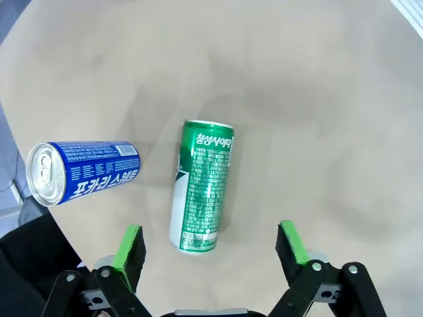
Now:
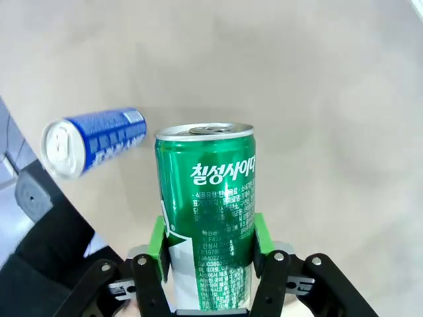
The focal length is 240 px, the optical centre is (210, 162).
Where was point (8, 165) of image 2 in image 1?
[15, 192]
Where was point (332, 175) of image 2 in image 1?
[336, 216]
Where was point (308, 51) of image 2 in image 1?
[308, 84]
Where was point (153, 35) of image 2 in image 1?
[150, 68]
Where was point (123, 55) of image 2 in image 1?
[121, 88]
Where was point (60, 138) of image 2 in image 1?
[44, 163]
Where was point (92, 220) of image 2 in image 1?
[83, 254]
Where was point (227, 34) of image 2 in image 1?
[224, 68]
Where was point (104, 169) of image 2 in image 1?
[97, 203]
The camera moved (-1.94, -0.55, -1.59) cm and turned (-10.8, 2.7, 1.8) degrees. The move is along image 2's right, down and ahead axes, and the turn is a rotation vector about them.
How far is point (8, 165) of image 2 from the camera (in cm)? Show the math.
In image 1: (15, 192)
Lens distortion: too large to triangulate
Depth by eye: about 134.3 cm
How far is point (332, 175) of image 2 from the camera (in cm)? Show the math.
In image 1: (336, 216)
Lens distortion: too large to triangulate
Depth by eye: about 27.5 cm
